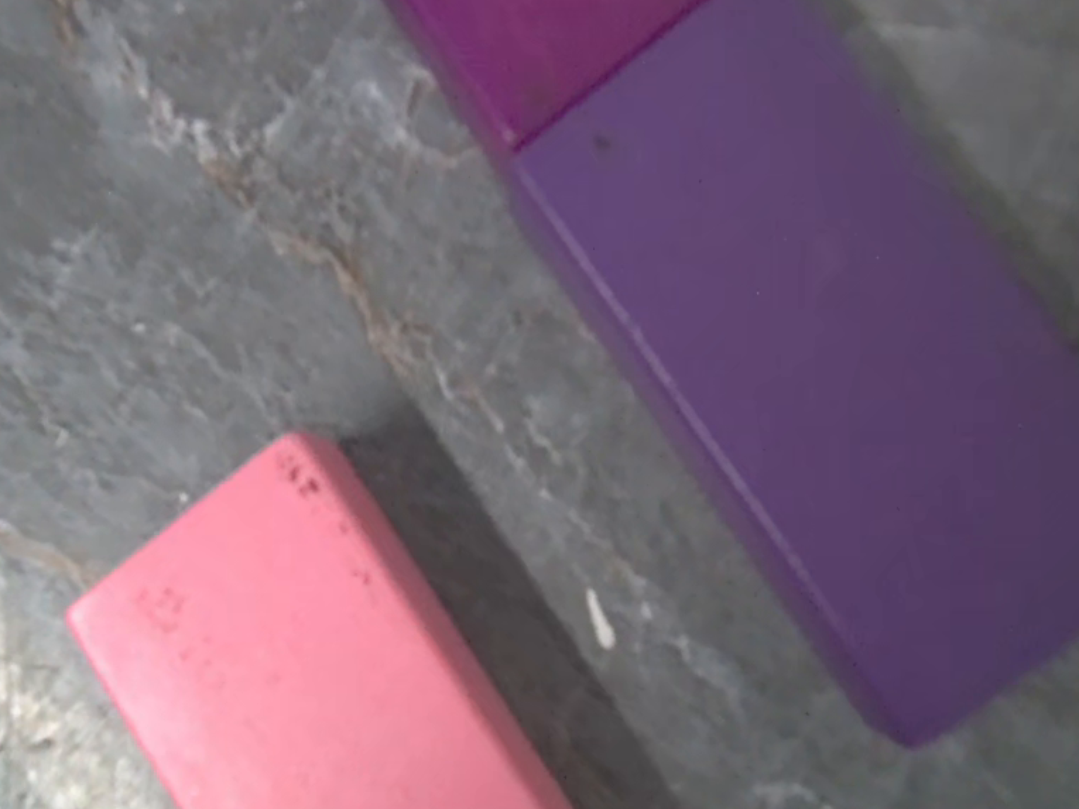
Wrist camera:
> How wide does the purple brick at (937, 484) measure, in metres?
0.031m
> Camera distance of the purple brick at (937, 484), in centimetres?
Around 8.0cm.
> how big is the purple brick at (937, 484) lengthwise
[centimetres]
Maybe 5.9cm.
